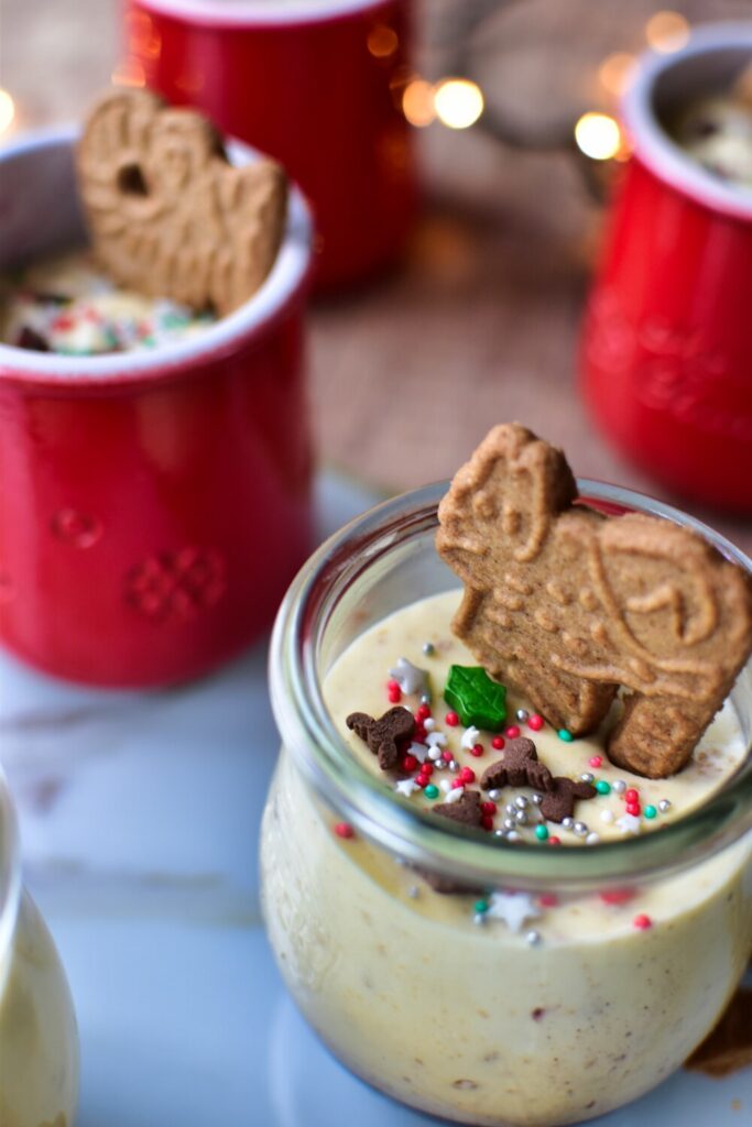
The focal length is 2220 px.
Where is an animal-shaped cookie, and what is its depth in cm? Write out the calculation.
Location: (177, 204)
Edges: (91, 111), (255, 287)
Apparent size = sqrt((255 - 91)^2 + (287 - 111)^2) = 241 px
Actual size: about 4.6 cm
Depth = focal length * actual size / apparent size = 2220 * 4.6 / 241 = 42.4 cm
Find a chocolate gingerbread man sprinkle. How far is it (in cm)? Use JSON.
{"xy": [518, 767], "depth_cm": 34.5}
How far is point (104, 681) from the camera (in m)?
0.435
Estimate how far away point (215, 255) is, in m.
0.423
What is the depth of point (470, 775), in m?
0.350
